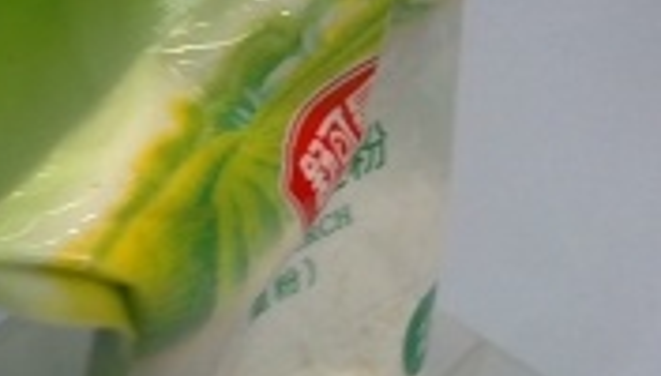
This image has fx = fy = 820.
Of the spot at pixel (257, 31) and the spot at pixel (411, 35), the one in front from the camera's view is the spot at pixel (257, 31).
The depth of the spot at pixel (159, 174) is 10.1 centimeters.
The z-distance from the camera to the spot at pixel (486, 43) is 44.3 centimeters.
